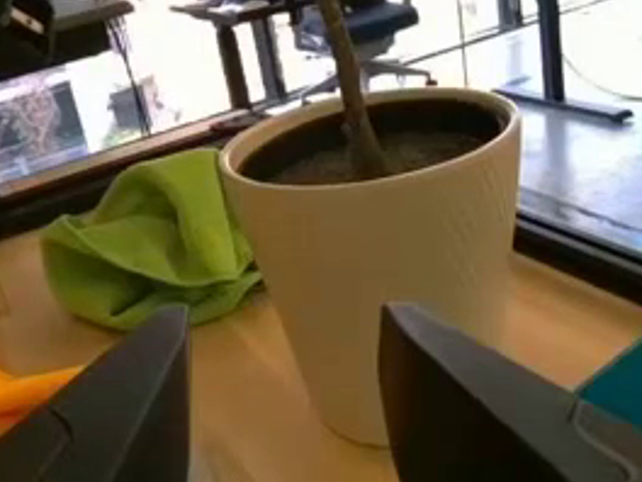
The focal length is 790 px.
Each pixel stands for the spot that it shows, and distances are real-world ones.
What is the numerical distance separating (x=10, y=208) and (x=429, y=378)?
0.763m

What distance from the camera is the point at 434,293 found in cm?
33.7

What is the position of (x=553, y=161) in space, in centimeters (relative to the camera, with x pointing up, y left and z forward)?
(28.6, -81.2, 293.6)

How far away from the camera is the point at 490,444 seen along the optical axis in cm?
7.5

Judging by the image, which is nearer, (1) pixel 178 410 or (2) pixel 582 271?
(1) pixel 178 410

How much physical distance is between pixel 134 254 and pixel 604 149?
8.869 feet

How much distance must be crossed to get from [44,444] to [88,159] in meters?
0.872

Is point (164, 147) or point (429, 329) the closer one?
point (429, 329)

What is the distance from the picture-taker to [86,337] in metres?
0.524

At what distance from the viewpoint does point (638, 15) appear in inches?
168.26

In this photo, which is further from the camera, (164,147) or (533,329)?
(164,147)

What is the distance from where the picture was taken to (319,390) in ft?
1.257

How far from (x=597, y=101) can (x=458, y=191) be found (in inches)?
125.62

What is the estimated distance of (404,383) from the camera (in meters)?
0.097

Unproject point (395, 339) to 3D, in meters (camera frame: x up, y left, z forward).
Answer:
(-0.012, -0.009, 0.102)

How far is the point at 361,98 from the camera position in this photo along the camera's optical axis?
0.358m

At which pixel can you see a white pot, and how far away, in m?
(380, 251), 0.321 m

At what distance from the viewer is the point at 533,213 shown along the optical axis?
0.577m
